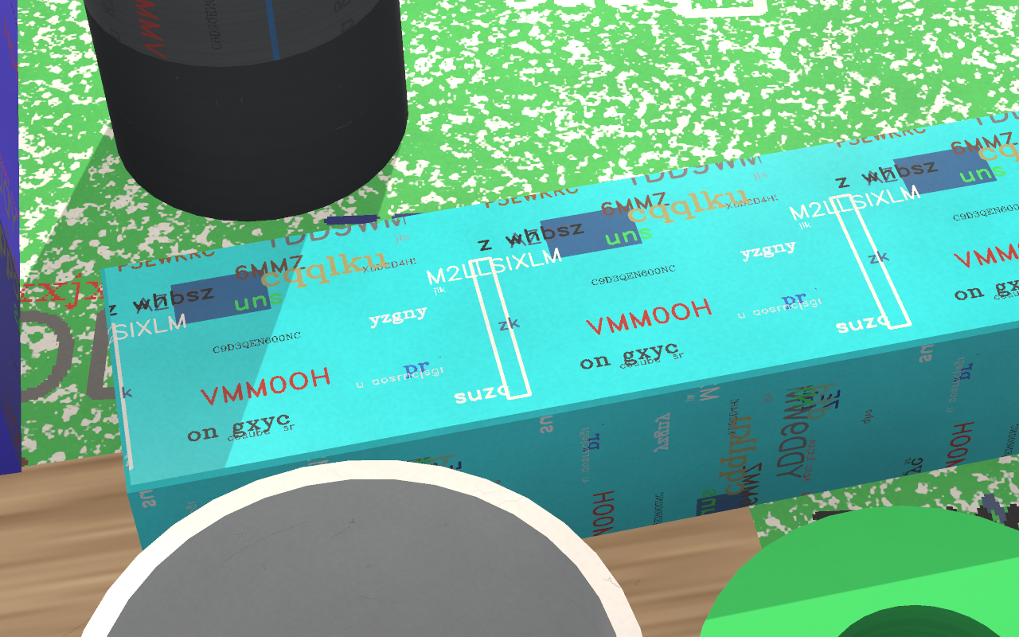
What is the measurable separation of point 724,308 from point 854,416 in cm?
2.9

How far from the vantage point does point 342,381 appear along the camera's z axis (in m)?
0.328

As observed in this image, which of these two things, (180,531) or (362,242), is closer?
(180,531)

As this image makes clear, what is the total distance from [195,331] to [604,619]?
114mm

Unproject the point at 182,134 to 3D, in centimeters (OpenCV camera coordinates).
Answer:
(-6.1, -3.5, 38.9)

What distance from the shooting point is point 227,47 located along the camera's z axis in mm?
370

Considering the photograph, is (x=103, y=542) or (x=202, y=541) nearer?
(x=202, y=541)

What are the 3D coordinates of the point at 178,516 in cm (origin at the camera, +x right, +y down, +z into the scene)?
(-5.1, 3.1, 32.2)

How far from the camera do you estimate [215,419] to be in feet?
1.062

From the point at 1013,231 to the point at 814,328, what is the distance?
0.041m

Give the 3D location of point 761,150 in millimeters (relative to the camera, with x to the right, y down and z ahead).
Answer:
(50, -34, 414)

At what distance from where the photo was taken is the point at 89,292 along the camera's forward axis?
1.287 feet

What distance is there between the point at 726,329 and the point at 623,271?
0.068ft

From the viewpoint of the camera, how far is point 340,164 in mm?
401

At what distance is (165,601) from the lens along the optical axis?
10.11 inches

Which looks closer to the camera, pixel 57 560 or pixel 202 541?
pixel 202 541

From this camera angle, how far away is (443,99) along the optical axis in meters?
0.426

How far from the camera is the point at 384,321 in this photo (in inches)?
13.25

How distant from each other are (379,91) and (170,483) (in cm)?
11.1

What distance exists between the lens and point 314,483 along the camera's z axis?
0.850 feet

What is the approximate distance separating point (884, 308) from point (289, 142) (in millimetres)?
120
